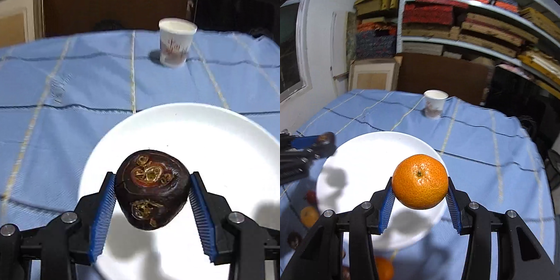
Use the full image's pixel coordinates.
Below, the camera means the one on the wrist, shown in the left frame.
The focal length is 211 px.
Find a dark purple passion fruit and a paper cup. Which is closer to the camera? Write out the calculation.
Dark purple passion fruit: pixel (151, 189), depth ~ 10.3 cm
Paper cup: pixel (176, 41), depth ~ 36.3 cm
Depths: 10.3 < 36.3
Answer: dark purple passion fruit
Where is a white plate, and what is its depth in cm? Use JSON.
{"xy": [241, 153], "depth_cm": 26.0}
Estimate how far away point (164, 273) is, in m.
0.161
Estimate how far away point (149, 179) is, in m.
0.107
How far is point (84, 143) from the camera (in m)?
0.264
